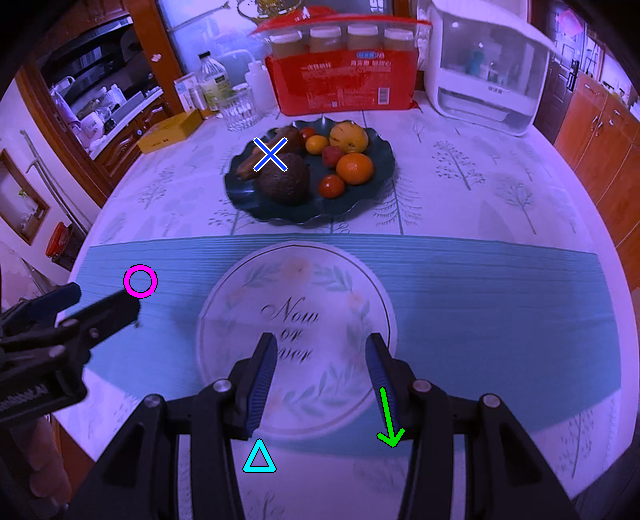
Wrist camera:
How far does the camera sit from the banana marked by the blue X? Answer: 281 millimeters
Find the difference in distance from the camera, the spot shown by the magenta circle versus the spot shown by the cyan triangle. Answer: 109 millimeters
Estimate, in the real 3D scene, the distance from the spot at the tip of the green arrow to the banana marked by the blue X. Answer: 345 millimeters
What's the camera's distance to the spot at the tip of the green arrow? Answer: 168 millimeters
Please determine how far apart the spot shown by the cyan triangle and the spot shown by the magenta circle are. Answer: 279 millimeters
